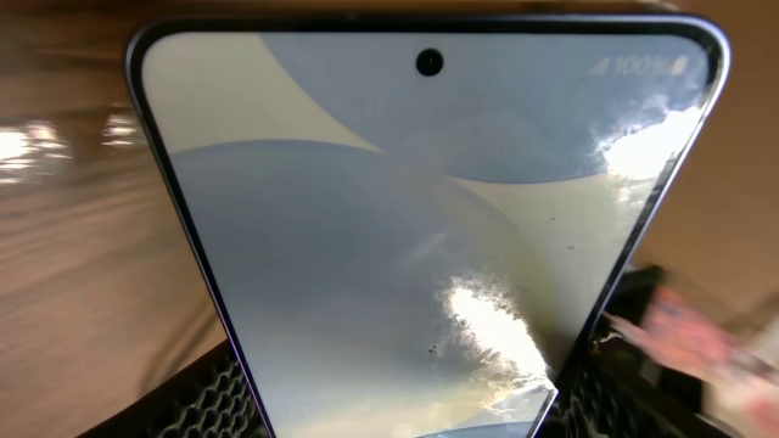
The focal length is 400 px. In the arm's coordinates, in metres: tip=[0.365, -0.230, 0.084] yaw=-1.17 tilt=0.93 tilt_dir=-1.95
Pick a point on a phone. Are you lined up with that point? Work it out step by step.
Phone: pixel (418, 162)
Where the gripper would land if lowered straight down: (387, 359)
Offset right in the picture ~ 0.014 m
Offset up in the picture ~ 0.055 m
Picture right, in the arm's axes = (cos(yaw), sin(yaw)) = (cos(-1.17), sin(-1.17)) = (0.390, -0.921)
Picture up, in the arm's axes = (-sin(yaw), cos(yaw)) = (0.921, 0.390)
Move = offset right * picture right + offset up * picture up = 0.014 * (0.390, -0.921) + 0.055 * (0.921, 0.390) = (0.056, 0.009) m
Goal = tip + move = (0.365, -0.230) + (0.056, 0.009) = (0.421, -0.221) m
Length of the move = sqrt(0.056**2 + 0.009**2) = 0.057 m
Lined up (within 0.02 m)? 0.057 >= 0.02, so no
